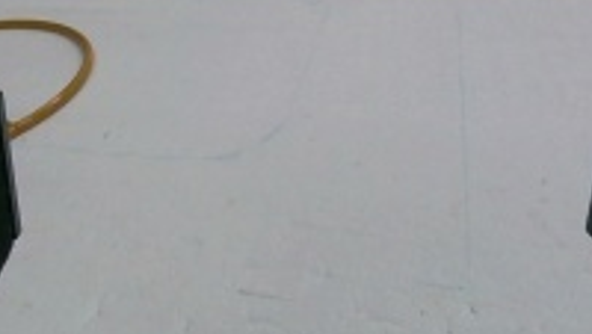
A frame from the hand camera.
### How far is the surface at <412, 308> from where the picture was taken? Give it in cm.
19.3 cm

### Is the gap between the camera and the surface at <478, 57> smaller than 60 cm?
yes

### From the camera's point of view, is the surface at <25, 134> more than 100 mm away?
yes

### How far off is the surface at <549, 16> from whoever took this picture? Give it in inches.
13.6 in

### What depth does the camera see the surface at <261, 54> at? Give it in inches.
12.9 in

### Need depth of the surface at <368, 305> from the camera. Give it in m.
0.195 m

